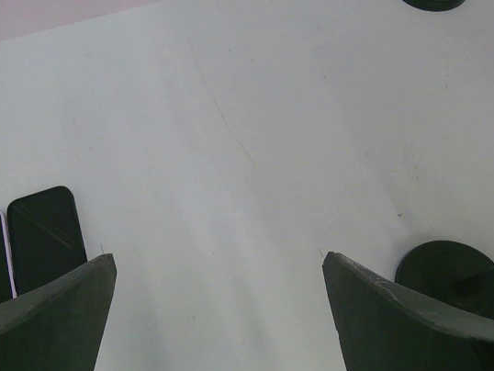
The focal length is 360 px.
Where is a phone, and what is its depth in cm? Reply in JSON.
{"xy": [47, 243], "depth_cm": 39.7}
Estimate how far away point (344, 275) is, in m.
0.127
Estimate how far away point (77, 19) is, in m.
0.546
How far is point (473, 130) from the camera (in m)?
0.468
